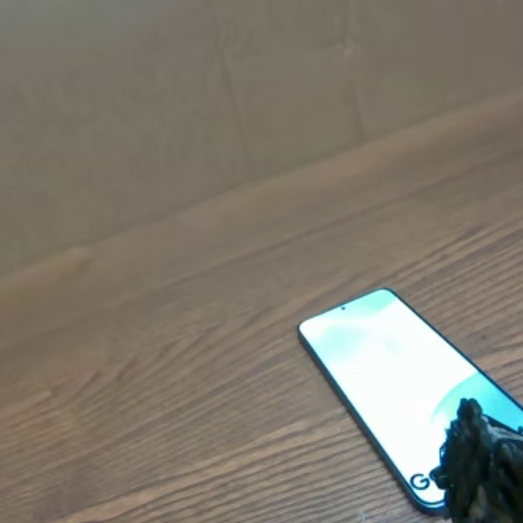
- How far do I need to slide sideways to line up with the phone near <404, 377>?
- Right: 114 millimetres
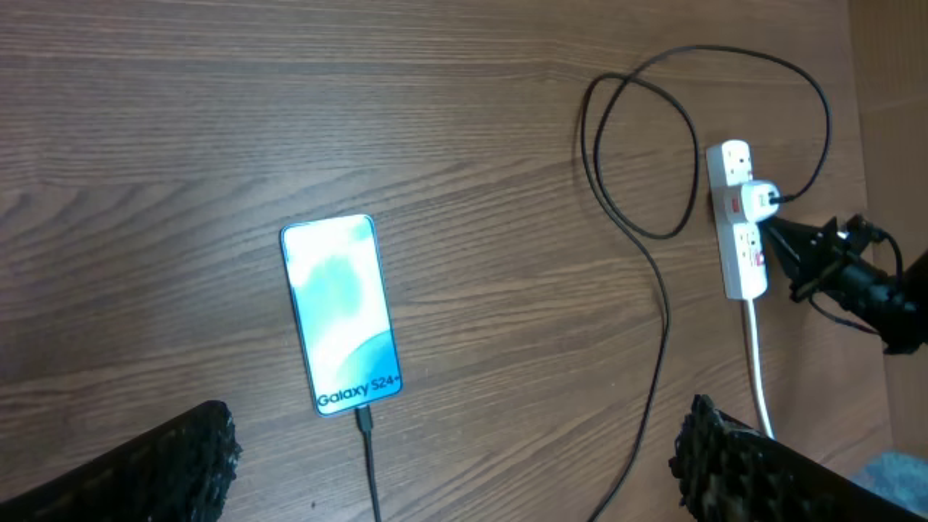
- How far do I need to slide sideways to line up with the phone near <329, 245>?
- Left: 112 millimetres
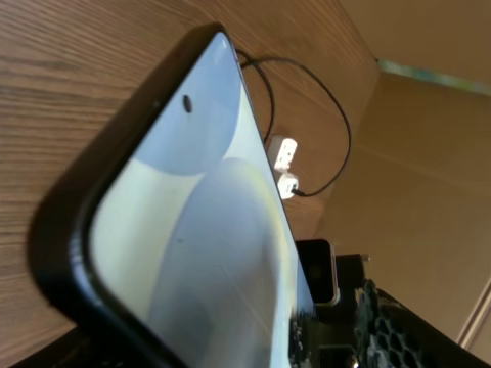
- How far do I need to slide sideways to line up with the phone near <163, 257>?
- Left: 16 millimetres
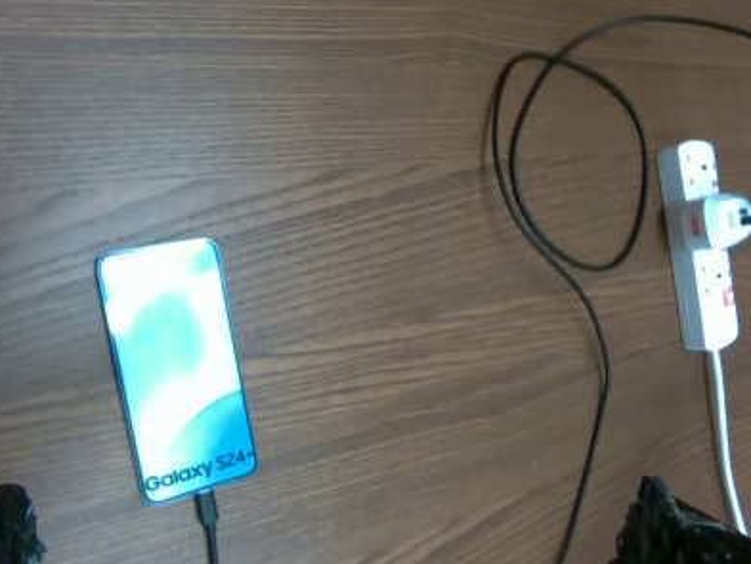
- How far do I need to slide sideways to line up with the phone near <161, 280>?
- Left: 112 millimetres
